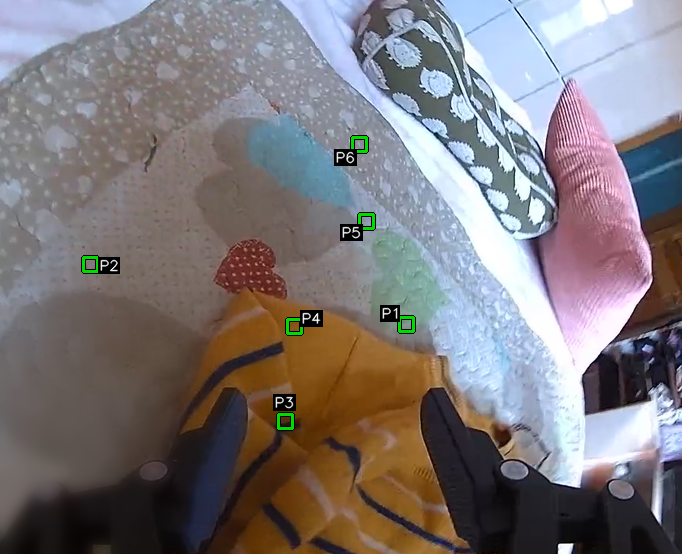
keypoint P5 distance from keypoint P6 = 2.8 inches
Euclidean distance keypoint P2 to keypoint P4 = 4.4 inches
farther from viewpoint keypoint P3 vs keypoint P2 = keypoint P3
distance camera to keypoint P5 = 11.8 inches
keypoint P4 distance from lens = 8.0 inches
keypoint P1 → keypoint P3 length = 5.9 inches
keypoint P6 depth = 12.3 inches
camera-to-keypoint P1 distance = 11.9 inches
